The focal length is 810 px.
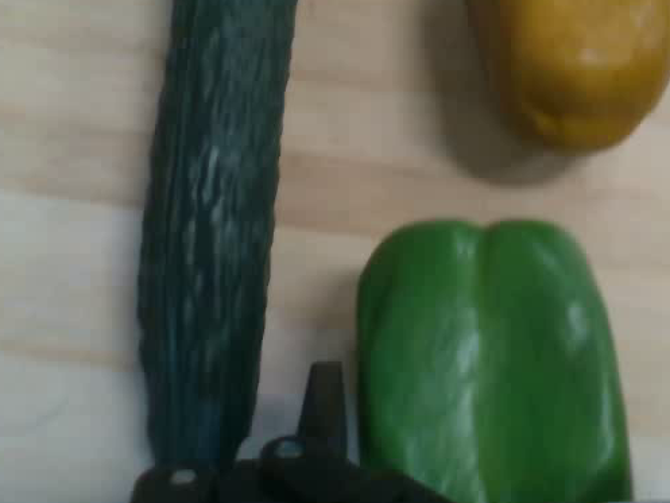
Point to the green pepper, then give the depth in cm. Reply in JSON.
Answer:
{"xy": [491, 358], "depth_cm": 17.8}

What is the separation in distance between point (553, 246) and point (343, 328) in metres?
0.078

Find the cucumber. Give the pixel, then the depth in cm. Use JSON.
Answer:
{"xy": [216, 190], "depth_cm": 21.2}

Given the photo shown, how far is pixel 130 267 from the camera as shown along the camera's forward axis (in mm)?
243

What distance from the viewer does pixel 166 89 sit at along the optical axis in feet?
0.734

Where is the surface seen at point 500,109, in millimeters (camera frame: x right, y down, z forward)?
(47, -40, 228)

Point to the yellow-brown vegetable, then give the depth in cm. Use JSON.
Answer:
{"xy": [574, 27], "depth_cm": 20.1}

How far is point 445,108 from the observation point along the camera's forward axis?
0.251 metres

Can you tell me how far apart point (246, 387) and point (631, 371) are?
0.371 ft

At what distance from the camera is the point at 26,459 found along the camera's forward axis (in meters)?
0.234

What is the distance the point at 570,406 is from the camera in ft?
0.569

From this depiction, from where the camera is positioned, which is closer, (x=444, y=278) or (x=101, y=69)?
(x=444, y=278)

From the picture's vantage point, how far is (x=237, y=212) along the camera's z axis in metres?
0.214

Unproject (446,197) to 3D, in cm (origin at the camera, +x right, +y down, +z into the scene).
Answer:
(3.4, -1.6, 24.6)

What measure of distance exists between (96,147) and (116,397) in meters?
0.074

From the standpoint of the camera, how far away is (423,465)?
16.7 cm

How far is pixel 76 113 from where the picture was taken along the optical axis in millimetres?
250

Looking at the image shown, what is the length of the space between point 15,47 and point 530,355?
0.180 metres
